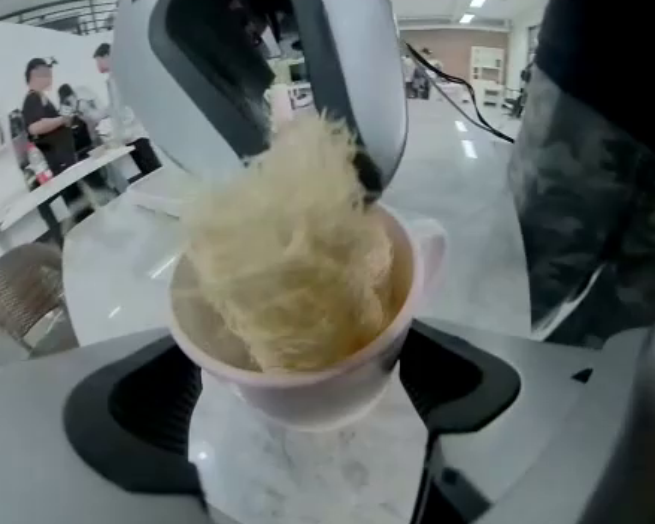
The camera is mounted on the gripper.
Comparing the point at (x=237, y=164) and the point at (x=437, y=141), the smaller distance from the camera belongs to the point at (x=237, y=164).
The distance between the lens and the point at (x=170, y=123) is 51 mm.
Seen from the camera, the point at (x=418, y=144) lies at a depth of 379 mm.
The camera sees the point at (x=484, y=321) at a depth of 142 mm.
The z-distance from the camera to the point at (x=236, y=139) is 54 mm.
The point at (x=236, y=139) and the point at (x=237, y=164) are 8 mm apart.
